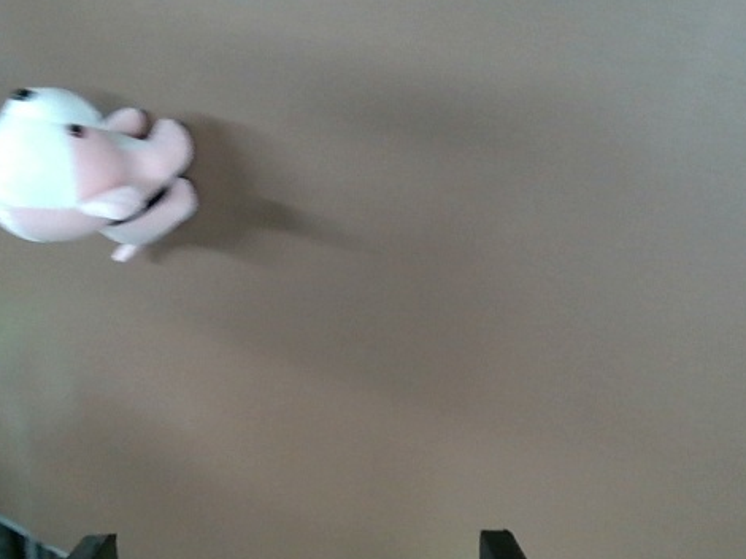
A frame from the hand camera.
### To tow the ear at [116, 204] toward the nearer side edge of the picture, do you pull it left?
yes

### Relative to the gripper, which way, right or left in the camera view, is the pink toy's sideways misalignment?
left

